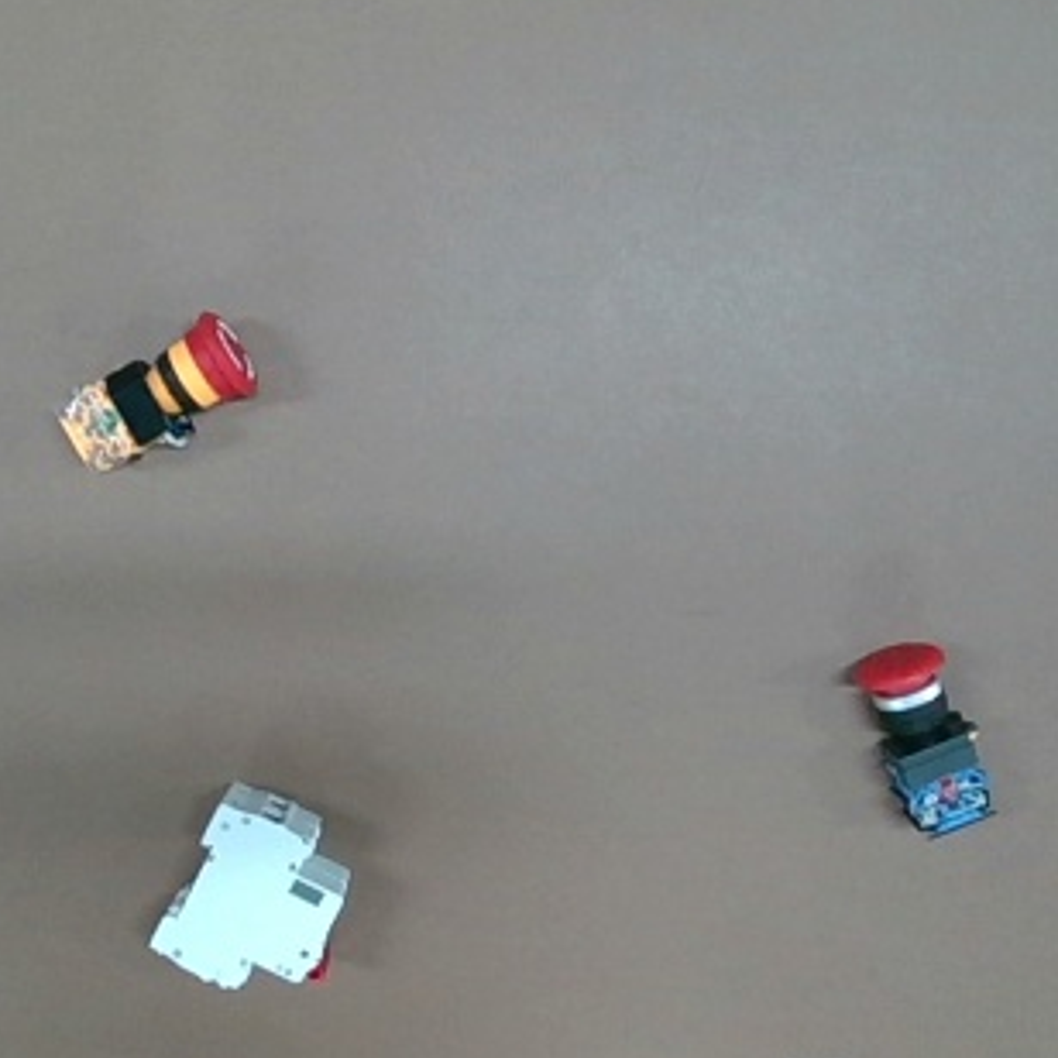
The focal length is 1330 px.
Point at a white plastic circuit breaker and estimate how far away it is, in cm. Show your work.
Location: (266, 898)
Opposite edges: (221, 983), (307, 811)
Size in the image = sqrt((307 - 221)**2 + (983 - 811)**2) = 192 px
Real size ~ 8.3 cm
Depth = focal length * real size / size in the image = 1330 * 8.3 / 192 = 57.5 cm
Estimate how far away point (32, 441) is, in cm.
57.1
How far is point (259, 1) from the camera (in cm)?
54.2
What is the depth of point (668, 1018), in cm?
61.2
